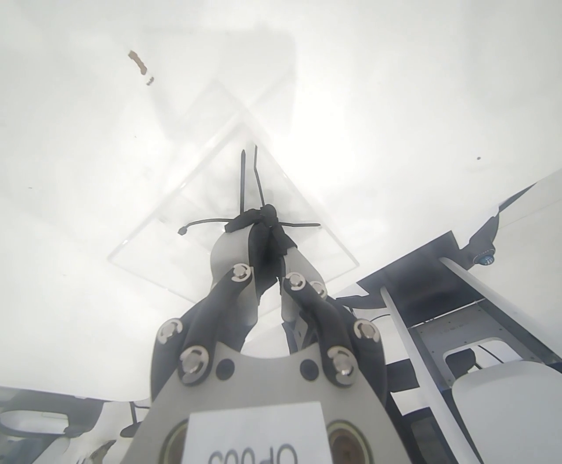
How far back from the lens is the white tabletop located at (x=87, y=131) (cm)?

10 centimetres.

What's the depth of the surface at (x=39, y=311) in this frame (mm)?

Depth: 184 millimetres.

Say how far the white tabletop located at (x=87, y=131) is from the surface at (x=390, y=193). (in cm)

About 18 centimetres apart.

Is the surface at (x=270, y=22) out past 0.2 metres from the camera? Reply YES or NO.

NO

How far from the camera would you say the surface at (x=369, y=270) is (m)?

0.18 metres or so.

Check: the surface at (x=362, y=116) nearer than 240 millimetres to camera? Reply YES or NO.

YES

